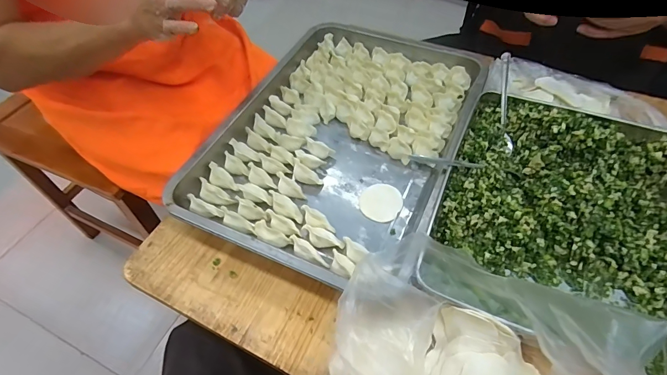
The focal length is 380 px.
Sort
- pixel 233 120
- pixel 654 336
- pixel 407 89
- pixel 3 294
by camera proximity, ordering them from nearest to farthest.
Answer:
pixel 654 336 < pixel 233 120 < pixel 407 89 < pixel 3 294

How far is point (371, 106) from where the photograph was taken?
2.030ft

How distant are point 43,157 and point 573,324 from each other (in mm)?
852

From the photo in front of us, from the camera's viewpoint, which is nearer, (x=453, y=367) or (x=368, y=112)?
(x=453, y=367)

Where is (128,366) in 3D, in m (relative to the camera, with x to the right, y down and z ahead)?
(-0.469, 0.411, 0.872)

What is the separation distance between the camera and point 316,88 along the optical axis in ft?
2.075

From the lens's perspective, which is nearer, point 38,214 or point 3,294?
point 3,294

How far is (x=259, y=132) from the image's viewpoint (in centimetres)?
59.2

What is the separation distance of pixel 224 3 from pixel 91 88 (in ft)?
0.886

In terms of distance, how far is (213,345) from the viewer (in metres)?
0.458

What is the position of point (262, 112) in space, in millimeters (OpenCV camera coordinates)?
(-114, -121, 616)

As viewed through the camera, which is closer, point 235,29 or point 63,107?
point 63,107

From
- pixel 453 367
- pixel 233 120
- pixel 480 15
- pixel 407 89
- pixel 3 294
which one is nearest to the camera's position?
pixel 453 367

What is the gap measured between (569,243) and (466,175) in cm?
14.2

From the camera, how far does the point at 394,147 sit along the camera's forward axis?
56.5 centimetres

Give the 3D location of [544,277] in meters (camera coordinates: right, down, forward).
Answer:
(0.247, 0.105, 0.445)

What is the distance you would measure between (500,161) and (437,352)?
272mm

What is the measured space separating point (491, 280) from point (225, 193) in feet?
1.148

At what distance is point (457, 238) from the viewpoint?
0.479 m

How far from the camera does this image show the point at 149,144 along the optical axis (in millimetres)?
604

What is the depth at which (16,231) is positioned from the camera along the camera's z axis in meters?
1.077

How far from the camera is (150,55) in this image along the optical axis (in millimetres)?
606

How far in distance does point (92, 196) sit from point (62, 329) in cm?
33.2
